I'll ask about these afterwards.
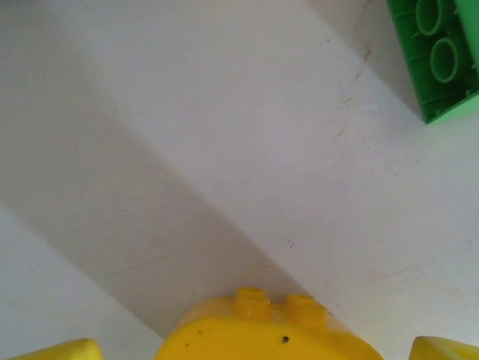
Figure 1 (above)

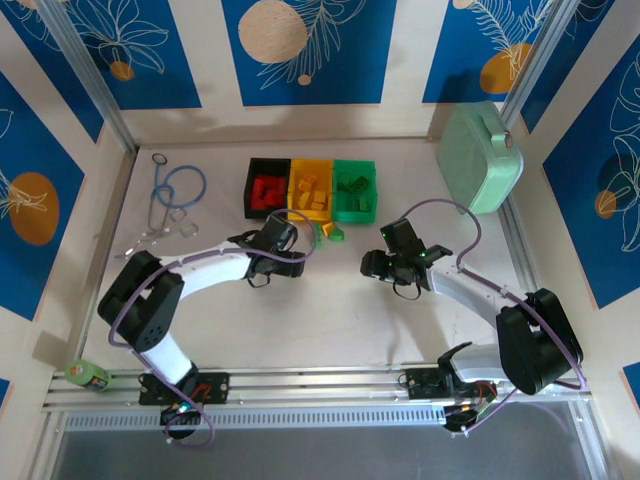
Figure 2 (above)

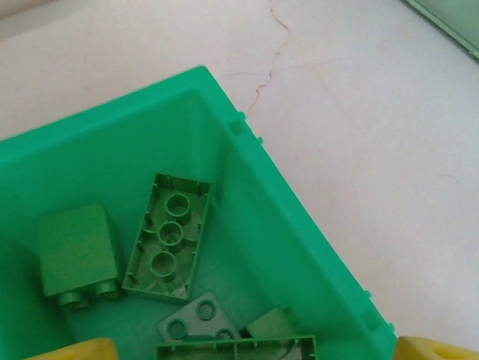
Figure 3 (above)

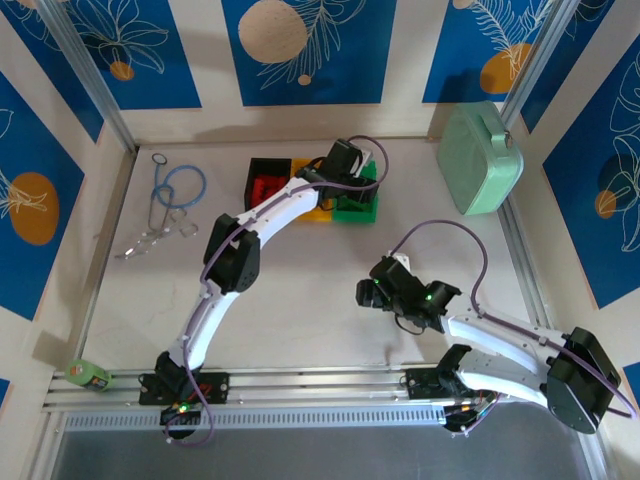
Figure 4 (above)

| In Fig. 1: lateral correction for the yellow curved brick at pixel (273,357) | 4 mm right |
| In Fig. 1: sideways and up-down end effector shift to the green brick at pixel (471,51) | 58 mm right and 71 mm up |
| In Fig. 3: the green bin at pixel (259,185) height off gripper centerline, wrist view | 22 mm up |
